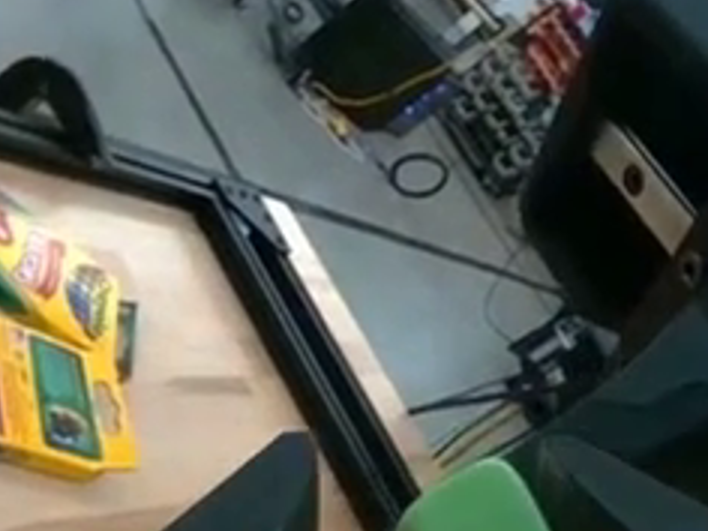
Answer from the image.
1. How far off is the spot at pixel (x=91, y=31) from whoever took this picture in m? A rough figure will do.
3.0 metres
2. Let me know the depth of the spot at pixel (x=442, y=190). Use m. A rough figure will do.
5.2 metres
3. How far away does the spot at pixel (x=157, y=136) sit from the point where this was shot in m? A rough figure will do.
2.9 metres
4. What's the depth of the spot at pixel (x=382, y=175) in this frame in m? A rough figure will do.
4.6 metres
